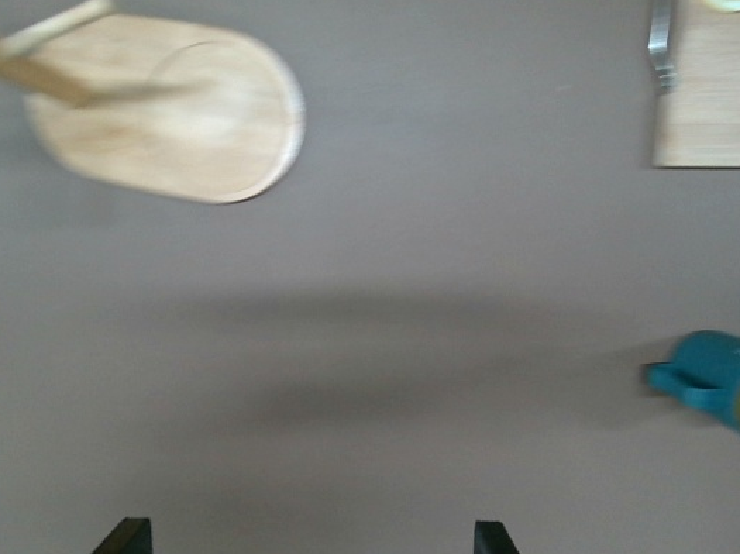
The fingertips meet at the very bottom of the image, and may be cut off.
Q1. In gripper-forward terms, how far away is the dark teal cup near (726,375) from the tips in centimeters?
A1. 28.7 cm.

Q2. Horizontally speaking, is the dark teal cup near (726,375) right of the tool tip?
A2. Yes.

